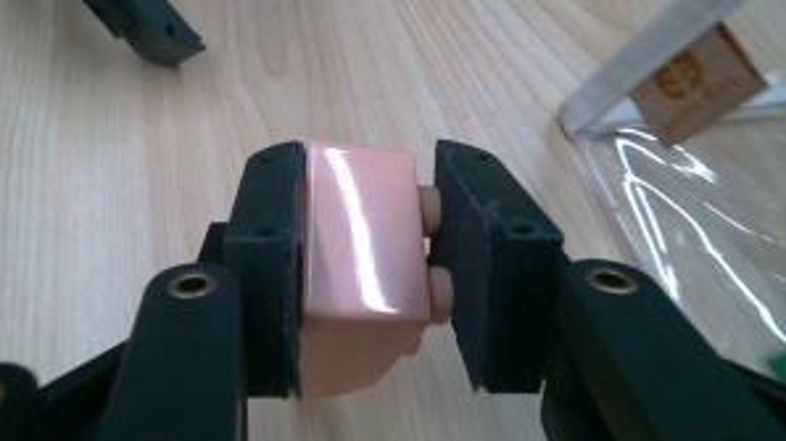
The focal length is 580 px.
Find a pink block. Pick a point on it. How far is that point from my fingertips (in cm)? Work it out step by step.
Where the fingertips would meet: pixel (366, 182), depth ≈ 11.2 cm
Pink block: pixel (365, 286), depth ≈ 8.2 cm
Forward = object depth − fingertip depth = 8.2 − 11.2 = -3.0 cm
Right of the fingertips ≈ -0.2 cm
Down from the fingertips ≈ 1.3 cm
Total distance = √(forward² + right² + down²) = √((-3.0)² + (-0.2)² + 1.3²) = 3.3 cm
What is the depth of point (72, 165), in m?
0.165
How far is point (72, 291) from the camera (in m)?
0.145
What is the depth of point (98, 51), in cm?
19.1
